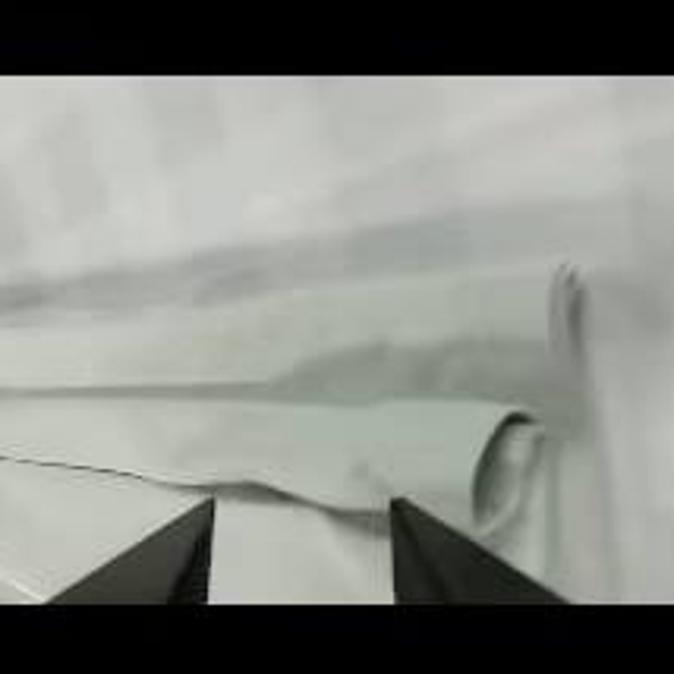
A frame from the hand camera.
the spot at pixel [581, 366] depth estimate: 18.3 centimetres
the spot at pixel [140, 313] distance to camera: 30.2 centimetres
distance between the spot at pixel [464, 130] and the spot at pixel [518, 536]: 11.2 centimetres
more distant: the spot at pixel [464, 130] or the spot at pixel [370, 448]: the spot at pixel [370, 448]
true distance the spot at pixel [527, 143] to the spot at pixel [140, 313]: 18.3 centimetres
distance camera to the spot at pixel [587, 146]: 16.8 centimetres
camera-to-spot at pixel [518, 536] distance: 20.6 centimetres
